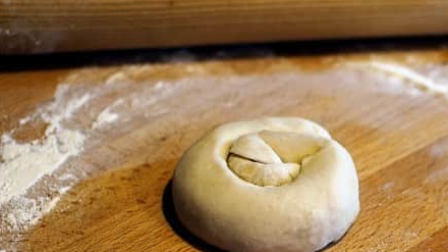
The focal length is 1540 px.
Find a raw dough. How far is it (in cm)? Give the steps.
Pixel: (268, 187)
Endpoints: (172, 185), (357, 189)
Size in the image = sqrt((357 - 172)**2 + (189 - 185)**2) = 185 px
Physical size ~ 7.2 cm
Depth = focal length * physical size / size in the image = 1540 * 7.2 / 185 = 59.9 cm
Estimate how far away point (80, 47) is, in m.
0.673
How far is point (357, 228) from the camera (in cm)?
61.4
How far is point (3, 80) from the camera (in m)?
0.667
